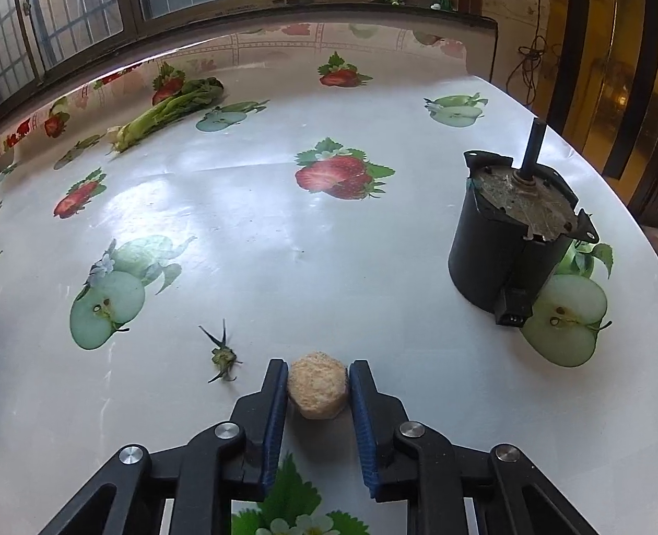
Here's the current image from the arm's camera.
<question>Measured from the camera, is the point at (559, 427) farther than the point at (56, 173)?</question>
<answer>no</answer>
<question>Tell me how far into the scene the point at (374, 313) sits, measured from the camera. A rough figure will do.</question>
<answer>15 cm</answer>
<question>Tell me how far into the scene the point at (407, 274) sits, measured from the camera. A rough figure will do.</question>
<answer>17 cm</answer>
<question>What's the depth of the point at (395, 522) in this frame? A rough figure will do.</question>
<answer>9 cm</answer>
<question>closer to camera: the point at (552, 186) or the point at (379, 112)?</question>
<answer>the point at (552, 186)</answer>
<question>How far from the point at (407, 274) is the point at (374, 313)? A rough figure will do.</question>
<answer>3 cm</answer>
